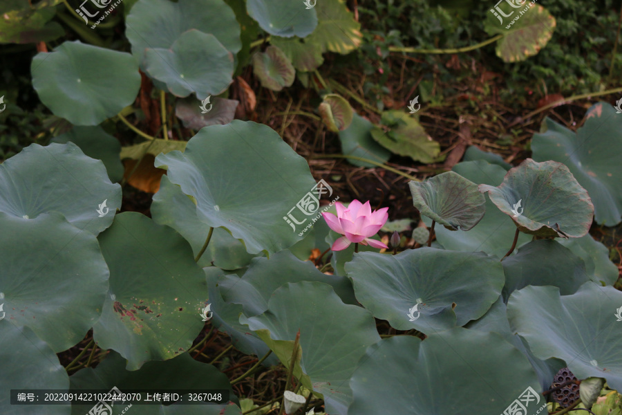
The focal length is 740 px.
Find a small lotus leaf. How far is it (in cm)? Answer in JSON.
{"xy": [426, 287], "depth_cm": 193.8}
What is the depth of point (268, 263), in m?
2.033
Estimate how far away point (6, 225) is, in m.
1.746
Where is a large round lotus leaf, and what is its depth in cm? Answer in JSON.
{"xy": [244, 182], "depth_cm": 207.0}
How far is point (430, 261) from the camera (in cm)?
196.0
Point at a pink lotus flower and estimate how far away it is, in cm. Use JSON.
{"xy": [356, 224], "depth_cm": 194.4}
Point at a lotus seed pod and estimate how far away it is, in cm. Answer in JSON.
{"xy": [567, 390], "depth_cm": 184.3}
